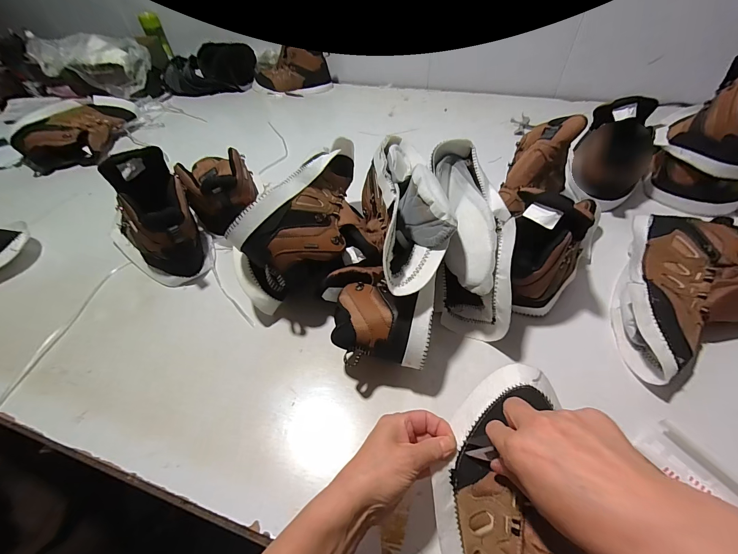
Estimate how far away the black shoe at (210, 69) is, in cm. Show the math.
Edge pixels: (162, 74), (256, 64)
Real size across the view ≈ 33.1 cm
Size in the image = sqrt((256 - 162)^2 + (74 - 64)^2) = 95 px
Focal length ≈ 330 px
Depth = focal length * real size / size in the image = 330 * 33.1 / 95 = 115.0 cm
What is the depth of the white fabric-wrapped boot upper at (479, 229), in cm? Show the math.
Edge pixels: (469, 140), (480, 339)
Real size across the view ≈ 28.1 cm
Size in the image = sqrt((480 - 469)^2 + (339 - 140)^2) = 199 px
Depth = focal length * real size / size in the image = 330 * 28.1 / 199 = 46.6 cm
